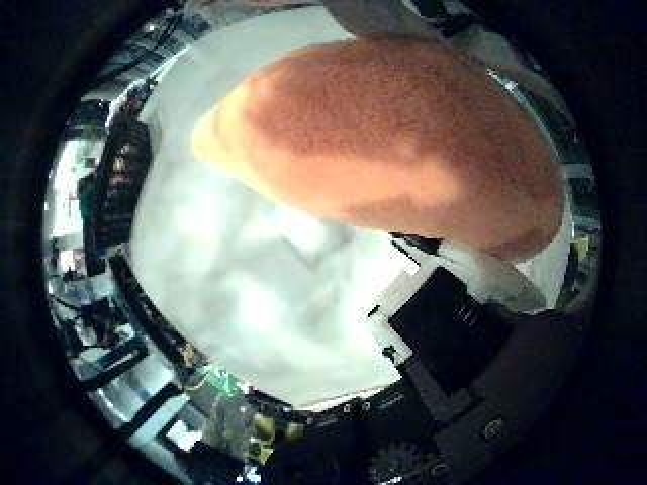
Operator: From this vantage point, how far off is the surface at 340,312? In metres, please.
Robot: 0.185 m
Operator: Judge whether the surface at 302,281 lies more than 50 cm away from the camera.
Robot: no
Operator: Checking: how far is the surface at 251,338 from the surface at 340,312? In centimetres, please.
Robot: 16.0 cm
